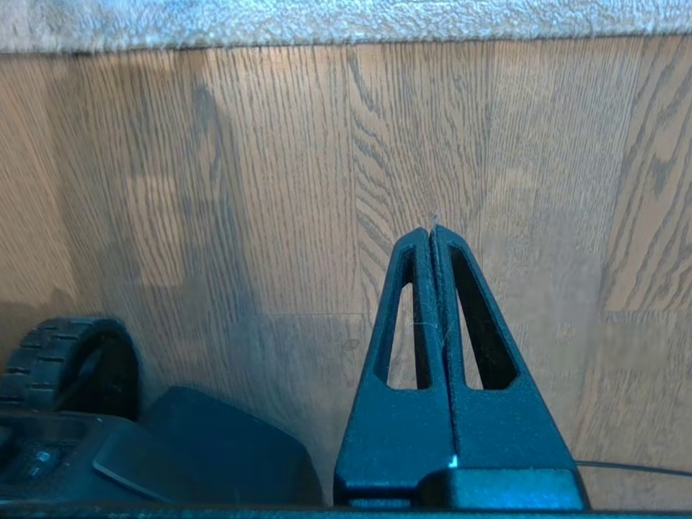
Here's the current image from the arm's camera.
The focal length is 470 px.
* **distance from camera to pixel (286, 205):** 46.6 cm
* **farther object (pixel (592, 191) | pixel (290, 347)):** pixel (290, 347)
* **spatial distance pixel (472, 142) to pixel (465, 96):** 4.0 cm
* **distance from camera to pixel (566, 187):** 41.8 cm
* **pixel (465, 96) depth (from camera):** 40.1 cm
